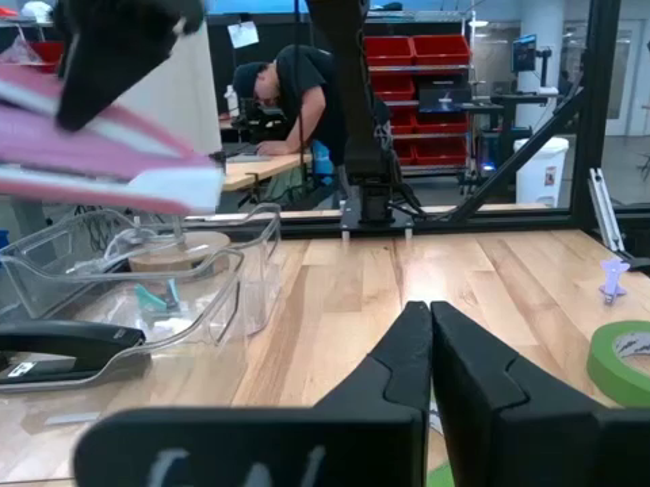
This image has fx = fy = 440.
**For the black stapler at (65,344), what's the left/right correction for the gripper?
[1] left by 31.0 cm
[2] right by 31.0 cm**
1

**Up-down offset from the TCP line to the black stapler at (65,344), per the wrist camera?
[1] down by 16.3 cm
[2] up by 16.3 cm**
1

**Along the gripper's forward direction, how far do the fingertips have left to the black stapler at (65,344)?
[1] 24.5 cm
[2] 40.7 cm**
1

